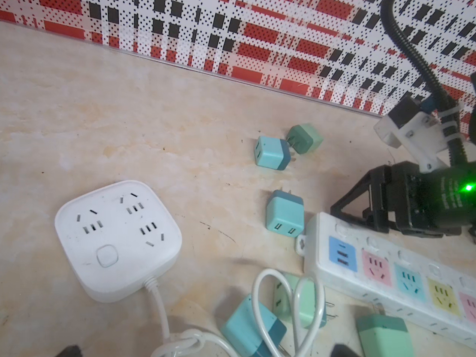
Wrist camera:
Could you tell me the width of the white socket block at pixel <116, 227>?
9.6 cm.
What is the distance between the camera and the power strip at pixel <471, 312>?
28.5 cm.
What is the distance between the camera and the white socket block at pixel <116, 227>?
23.4 cm.
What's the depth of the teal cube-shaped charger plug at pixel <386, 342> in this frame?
23.9 cm.
